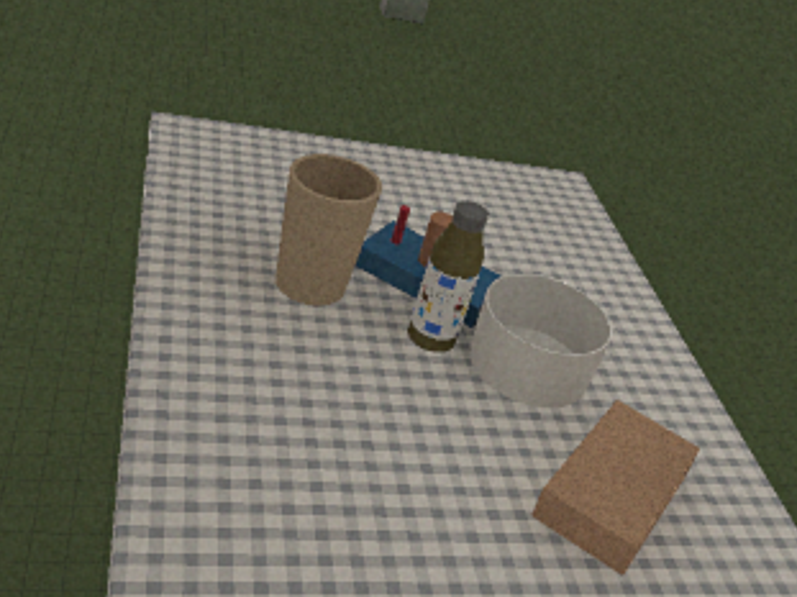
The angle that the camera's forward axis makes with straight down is 56°.
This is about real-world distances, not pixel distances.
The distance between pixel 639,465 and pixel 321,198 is 34cm.
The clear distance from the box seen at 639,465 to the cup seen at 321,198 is 26cm.
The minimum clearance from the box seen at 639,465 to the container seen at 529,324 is 3cm.
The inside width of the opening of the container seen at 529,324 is 11cm.
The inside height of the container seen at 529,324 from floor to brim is 6cm.
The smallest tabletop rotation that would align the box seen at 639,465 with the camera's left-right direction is 56°.
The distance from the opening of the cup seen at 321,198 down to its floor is 11cm.
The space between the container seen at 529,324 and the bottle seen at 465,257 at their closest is 1cm.
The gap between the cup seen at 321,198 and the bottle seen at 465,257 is 6cm.
